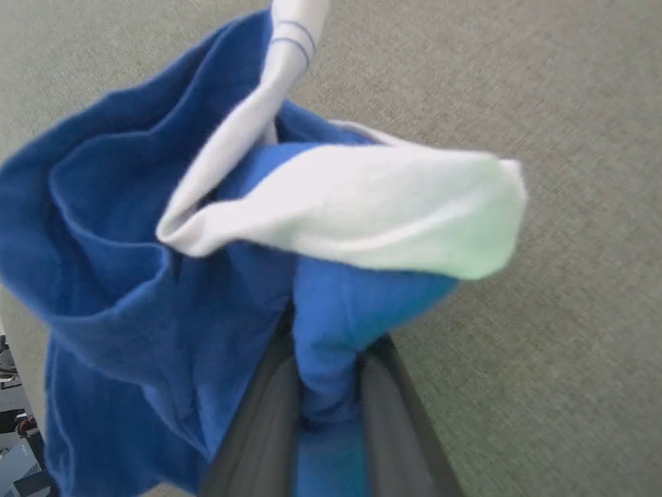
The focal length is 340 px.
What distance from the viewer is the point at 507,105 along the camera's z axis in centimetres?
17.7

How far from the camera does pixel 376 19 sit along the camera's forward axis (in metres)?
0.21

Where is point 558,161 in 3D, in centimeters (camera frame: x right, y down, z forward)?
(10.9, -4.2, 16.2)

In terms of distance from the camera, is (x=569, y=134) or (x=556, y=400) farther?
(x=569, y=134)

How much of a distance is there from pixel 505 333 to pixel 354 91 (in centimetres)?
14.9

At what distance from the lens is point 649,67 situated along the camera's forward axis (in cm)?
17.3

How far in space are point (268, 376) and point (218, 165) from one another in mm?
51

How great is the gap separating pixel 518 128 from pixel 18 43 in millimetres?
416

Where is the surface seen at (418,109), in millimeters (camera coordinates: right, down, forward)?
(47, -75, 184)

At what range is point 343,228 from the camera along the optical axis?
0.06 m

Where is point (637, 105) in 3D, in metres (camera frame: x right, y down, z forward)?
(0.155, -0.072, 0.166)

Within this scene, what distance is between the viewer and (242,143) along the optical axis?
8.5cm

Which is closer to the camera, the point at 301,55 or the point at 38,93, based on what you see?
the point at 301,55

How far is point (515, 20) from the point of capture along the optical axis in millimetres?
197

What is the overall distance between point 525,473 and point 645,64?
0.696 ft

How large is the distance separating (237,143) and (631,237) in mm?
167

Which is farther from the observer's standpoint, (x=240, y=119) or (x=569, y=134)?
(x=569, y=134)

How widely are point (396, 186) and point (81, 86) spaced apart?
292 millimetres

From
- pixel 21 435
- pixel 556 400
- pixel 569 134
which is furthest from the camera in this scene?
pixel 21 435

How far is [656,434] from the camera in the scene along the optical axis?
0.399 feet

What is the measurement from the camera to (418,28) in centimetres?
20.5

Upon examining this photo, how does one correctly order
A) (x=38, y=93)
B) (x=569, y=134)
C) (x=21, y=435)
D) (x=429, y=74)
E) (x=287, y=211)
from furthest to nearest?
(x=21, y=435), (x=38, y=93), (x=429, y=74), (x=569, y=134), (x=287, y=211)

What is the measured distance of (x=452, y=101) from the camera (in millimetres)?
183
